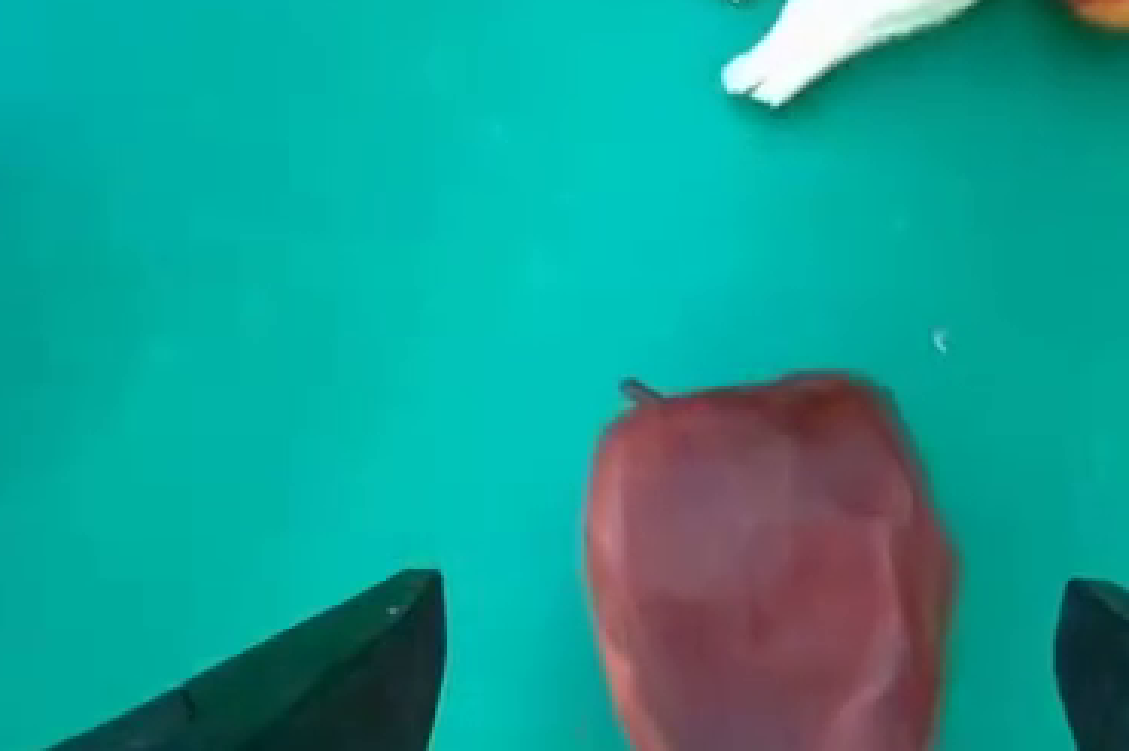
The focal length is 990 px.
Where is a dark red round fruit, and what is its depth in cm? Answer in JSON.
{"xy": [768, 606], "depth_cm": 15.2}
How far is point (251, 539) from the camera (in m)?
0.221
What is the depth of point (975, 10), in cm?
22.1
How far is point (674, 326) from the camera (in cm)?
22.0
